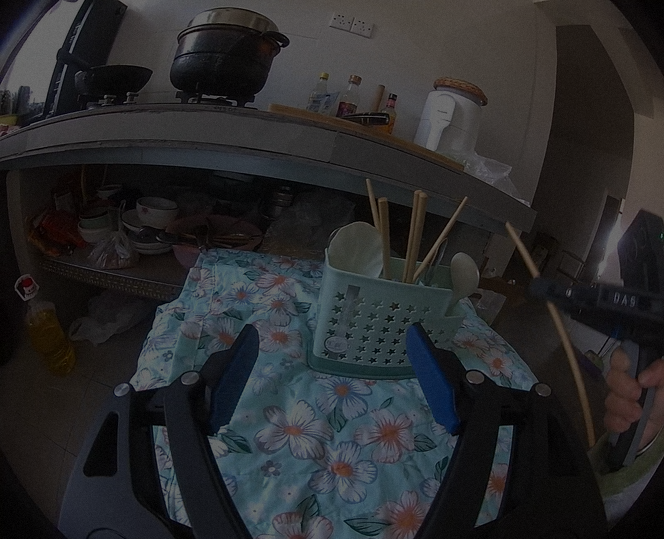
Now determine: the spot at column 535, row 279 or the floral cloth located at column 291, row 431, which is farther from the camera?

floral cloth located at column 291, row 431

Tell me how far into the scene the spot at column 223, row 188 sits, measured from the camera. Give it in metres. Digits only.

0.755

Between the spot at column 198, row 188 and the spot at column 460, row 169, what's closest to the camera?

spot at column 460, row 169

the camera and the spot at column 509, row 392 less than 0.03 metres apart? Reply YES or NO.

NO.

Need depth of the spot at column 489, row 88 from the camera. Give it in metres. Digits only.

0.867

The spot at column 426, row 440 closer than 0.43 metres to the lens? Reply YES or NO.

YES.

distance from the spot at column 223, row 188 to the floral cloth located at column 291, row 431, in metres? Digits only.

0.755

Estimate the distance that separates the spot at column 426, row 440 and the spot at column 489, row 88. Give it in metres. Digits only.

1.422

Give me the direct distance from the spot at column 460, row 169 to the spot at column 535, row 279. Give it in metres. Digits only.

0.424

